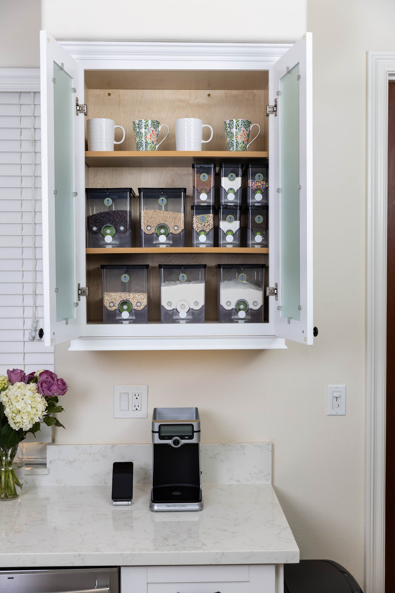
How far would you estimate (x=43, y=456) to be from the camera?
1685 millimetres

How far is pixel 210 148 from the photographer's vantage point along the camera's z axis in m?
1.65

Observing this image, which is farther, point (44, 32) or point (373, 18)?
point (373, 18)

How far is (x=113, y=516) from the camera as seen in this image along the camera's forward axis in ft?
4.51

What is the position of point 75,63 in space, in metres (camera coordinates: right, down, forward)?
(-0.39, -0.74, 1.40)

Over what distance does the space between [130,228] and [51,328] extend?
1.47 feet

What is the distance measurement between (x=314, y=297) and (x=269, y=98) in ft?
2.42

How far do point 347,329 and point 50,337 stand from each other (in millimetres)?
1093

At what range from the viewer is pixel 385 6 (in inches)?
66.3

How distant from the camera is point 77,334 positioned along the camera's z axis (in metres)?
1.42

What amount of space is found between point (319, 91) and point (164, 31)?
2.02 feet

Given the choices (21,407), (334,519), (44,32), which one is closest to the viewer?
(44,32)

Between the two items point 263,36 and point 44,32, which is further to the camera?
point 263,36

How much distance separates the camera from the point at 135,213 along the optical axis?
1617 millimetres

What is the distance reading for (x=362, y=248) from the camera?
5.55 feet

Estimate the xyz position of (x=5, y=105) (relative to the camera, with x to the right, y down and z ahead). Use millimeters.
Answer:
(-784, -779, 1803)

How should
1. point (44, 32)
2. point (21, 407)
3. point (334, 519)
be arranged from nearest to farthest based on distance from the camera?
point (44, 32), point (21, 407), point (334, 519)

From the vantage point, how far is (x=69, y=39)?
1.46 m

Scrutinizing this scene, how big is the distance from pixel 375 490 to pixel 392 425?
0.85ft

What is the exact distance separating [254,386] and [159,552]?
2.26 ft

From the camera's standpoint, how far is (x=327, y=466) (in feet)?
5.55

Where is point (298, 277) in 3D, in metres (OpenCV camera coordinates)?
(0.30, -0.06, 1.32)
